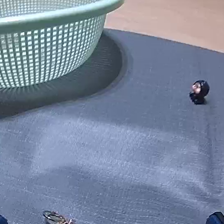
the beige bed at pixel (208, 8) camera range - 51.7 cm.
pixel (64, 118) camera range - 18.7 cm.
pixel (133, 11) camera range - 41.7 cm.
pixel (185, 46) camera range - 30.8 cm.
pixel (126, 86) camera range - 22.7 cm.
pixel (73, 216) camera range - 12.5 cm.
